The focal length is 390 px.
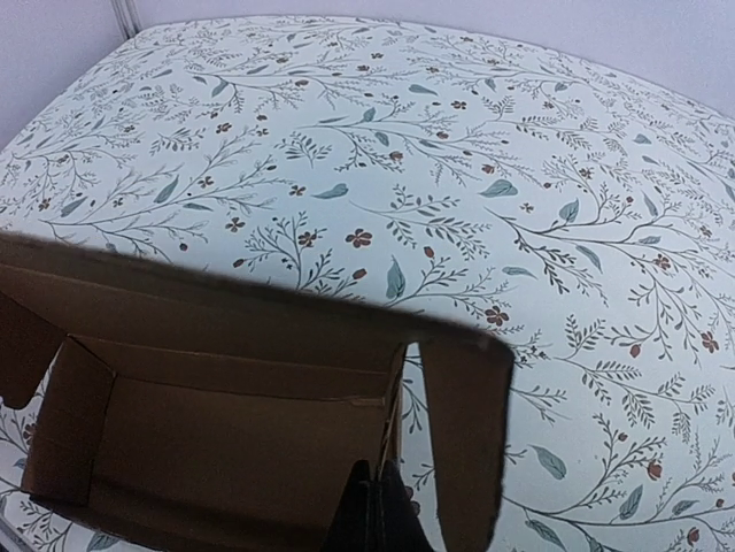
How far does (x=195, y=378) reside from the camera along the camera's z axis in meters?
0.196

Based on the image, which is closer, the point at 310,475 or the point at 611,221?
the point at 310,475

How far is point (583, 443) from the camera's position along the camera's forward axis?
0.609 feet

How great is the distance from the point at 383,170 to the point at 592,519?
283 millimetres

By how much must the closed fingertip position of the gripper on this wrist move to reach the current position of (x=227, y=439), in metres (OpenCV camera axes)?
(-0.077, 0.037, 0.096)

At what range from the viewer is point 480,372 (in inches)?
8.39

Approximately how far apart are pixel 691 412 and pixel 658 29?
523 mm

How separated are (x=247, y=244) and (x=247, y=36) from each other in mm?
410

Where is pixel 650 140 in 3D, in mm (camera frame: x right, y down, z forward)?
(321, -151, 350)

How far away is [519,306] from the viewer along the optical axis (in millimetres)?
237

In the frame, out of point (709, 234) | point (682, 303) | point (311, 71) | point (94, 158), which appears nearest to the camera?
point (682, 303)

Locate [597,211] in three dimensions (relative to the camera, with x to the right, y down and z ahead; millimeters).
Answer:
(189, -52, 284)

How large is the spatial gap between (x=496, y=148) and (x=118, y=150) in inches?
14.89

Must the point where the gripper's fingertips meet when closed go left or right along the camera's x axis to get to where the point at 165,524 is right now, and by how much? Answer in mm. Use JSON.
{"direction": "left", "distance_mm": 108}

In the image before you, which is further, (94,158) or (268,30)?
(268,30)

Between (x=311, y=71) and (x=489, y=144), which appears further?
(x=311, y=71)

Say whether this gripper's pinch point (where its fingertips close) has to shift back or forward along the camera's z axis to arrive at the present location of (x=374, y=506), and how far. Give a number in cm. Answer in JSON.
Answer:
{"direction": "back", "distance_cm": 2.1}

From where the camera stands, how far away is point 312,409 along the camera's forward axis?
19.9cm

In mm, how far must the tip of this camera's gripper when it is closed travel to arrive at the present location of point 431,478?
105

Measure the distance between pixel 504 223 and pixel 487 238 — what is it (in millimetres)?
22

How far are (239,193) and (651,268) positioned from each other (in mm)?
332

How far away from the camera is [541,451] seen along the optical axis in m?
0.185

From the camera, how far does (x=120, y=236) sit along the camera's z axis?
274 mm

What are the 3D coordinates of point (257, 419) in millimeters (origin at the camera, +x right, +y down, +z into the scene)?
(-60, 78, 196)

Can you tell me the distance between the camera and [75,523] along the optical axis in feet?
0.500

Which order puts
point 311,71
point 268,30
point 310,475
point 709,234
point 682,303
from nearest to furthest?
point 310,475 < point 682,303 < point 709,234 < point 311,71 < point 268,30

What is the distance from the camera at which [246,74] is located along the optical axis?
0.413 metres
